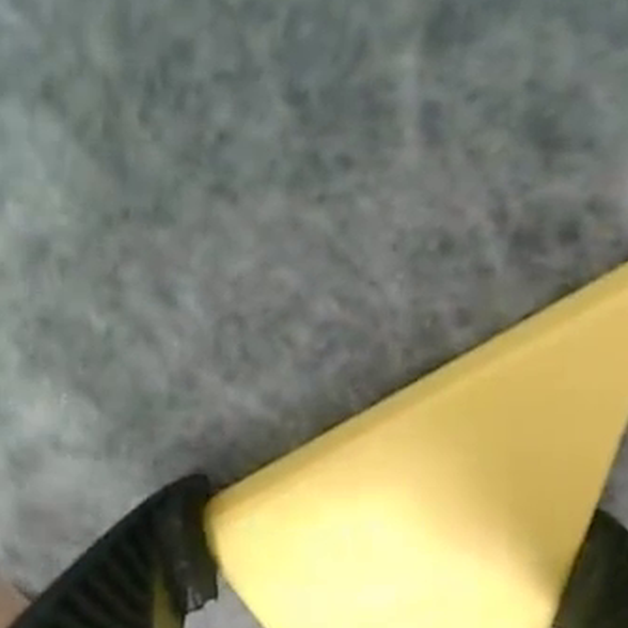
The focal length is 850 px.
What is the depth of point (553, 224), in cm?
10.1
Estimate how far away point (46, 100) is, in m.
0.101
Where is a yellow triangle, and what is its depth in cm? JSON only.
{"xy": [399, 551], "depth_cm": 11.2}
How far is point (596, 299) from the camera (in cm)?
9.7
